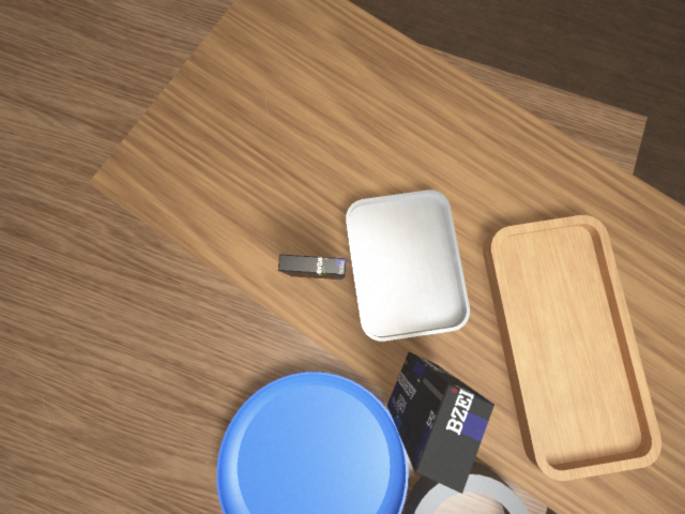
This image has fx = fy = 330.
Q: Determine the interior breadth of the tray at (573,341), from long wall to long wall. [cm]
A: 9 cm
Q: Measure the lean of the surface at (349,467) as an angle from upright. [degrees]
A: 90 deg
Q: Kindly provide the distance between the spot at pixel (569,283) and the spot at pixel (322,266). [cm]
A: 23 cm
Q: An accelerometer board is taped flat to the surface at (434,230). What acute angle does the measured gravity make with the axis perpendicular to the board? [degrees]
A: 0 deg
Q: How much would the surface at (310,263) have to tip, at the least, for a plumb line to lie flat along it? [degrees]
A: 90 deg
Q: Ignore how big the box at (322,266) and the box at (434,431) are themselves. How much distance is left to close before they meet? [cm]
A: 9 cm
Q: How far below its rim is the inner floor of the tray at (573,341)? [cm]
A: 1 cm
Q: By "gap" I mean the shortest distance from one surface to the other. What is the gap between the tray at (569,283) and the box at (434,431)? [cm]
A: 6 cm
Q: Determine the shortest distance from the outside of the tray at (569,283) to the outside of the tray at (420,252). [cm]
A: 3 cm
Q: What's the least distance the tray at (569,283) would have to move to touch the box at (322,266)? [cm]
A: 13 cm
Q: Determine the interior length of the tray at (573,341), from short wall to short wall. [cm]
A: 20 cm
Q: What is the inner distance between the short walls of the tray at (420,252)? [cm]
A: 12 cm
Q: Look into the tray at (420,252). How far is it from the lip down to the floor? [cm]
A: 1 cm
